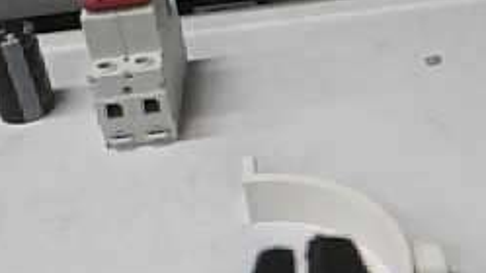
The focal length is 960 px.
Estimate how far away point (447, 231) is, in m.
0.382
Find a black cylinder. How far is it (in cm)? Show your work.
Pixel: (6, 47)
Endpoints: (1, 24), (30, 122)
Size in the image = sqrt((30 - 1)^2 + (122 - 24)^2) = 102 px
Real size: about 5.1 cm
Distance = focal length * real size / size in the image = 960 * 5.1 / 102 = 48.0 cm
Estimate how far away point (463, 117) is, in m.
0.447
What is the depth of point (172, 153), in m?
0.454
